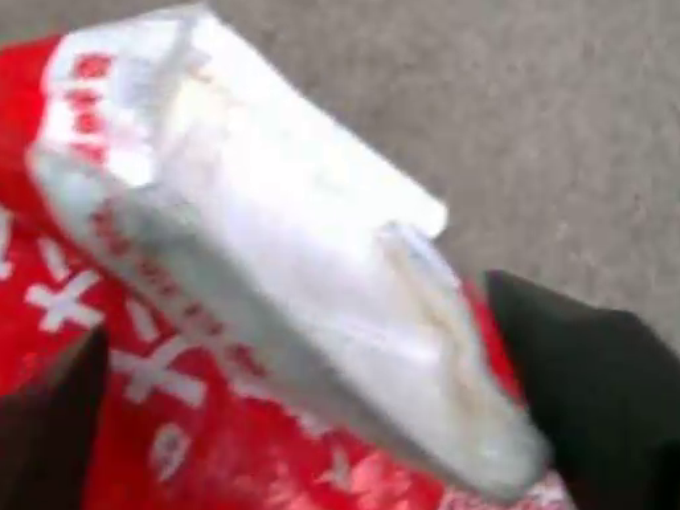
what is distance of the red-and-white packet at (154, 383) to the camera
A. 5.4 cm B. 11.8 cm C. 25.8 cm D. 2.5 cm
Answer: B. 11.8 cm
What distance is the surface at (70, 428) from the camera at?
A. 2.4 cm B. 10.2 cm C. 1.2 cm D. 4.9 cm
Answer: B. 10.2 cm
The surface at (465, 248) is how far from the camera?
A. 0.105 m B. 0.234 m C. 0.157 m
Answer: C. 0.157 m
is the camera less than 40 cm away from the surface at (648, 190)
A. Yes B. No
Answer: A. Yes
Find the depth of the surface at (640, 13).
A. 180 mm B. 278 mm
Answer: A. 180 mm
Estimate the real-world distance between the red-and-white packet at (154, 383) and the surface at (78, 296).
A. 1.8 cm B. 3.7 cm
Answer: A. 1.8 cm
